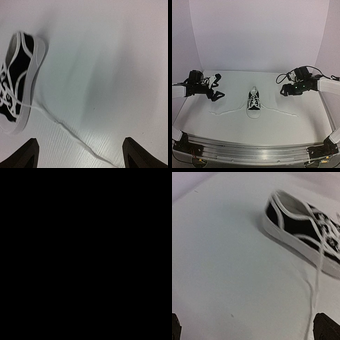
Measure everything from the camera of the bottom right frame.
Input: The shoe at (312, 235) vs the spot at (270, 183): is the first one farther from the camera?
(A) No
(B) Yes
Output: (A) No
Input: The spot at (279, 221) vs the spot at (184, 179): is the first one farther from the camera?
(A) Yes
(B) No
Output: (B) No
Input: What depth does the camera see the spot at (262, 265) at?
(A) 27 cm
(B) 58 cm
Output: (A) 27 cm
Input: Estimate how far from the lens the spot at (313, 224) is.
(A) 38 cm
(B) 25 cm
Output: (B) 25 cm
